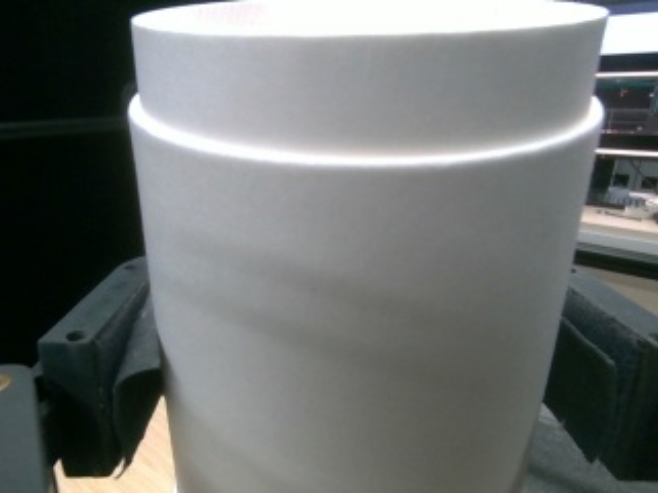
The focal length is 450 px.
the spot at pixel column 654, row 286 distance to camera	1.411 m
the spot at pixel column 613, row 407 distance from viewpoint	0.071 m
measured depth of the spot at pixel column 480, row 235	0.047 m
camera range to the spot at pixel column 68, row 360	0.061 m
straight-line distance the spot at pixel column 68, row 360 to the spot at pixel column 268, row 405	0.030 m
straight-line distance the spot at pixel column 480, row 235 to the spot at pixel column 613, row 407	0.045 m
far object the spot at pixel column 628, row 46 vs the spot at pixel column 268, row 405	the spot at pixel column 628, row 46
